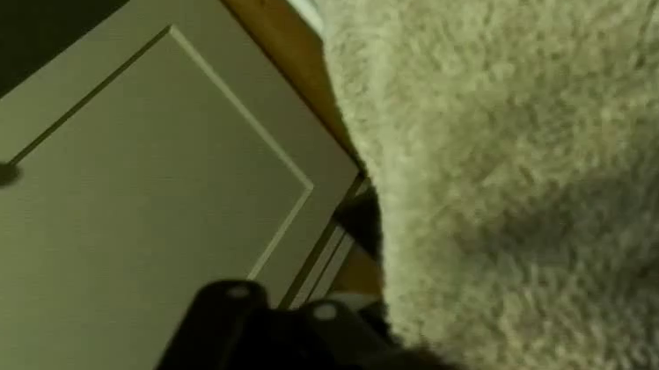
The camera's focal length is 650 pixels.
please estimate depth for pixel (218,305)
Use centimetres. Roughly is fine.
12

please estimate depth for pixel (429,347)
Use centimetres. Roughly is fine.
11

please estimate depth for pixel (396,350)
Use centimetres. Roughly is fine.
10

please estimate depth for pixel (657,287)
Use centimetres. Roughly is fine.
10

